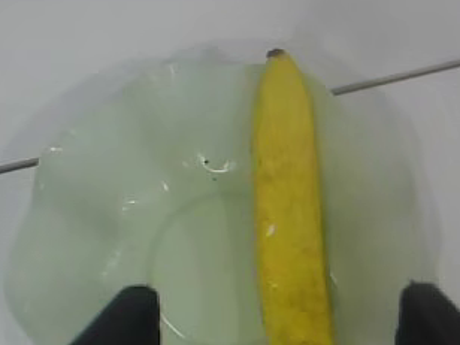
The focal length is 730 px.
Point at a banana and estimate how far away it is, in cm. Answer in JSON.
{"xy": [294, 244], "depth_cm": 39.2}
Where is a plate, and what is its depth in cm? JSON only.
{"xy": [88, 260], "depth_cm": 40.4}
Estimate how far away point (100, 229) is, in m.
0.41
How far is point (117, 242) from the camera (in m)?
0.42
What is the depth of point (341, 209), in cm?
42.3
